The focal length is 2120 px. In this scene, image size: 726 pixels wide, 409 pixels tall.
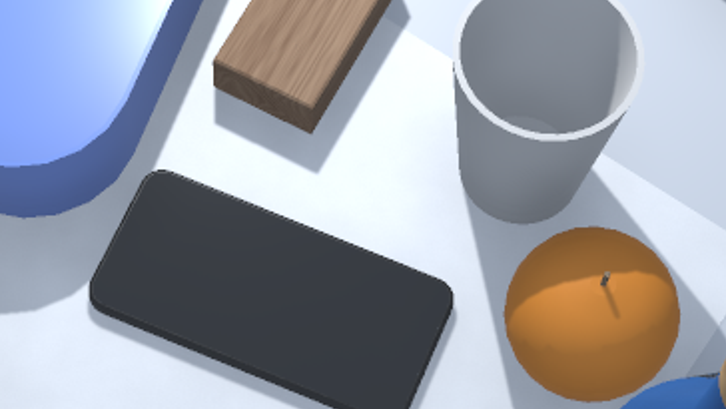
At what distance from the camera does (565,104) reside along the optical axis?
0.928 m

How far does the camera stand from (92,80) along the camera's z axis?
0.949 metres

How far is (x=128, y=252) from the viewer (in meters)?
0.910

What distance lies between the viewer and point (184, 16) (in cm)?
94.5

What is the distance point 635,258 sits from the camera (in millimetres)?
858

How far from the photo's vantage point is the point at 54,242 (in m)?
0.919

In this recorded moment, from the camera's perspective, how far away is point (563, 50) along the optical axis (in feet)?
2.954
